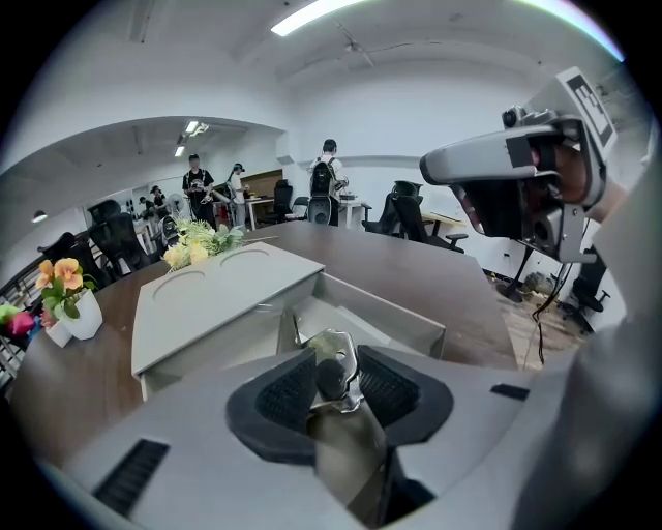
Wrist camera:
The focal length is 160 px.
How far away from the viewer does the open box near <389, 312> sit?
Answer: Estimated at 167 mm.
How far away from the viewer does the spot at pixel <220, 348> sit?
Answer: Estimated at 124 mm.
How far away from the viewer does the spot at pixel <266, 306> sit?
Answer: Estimated at 158 mm.
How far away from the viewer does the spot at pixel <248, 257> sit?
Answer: Estimated at 244 mm.
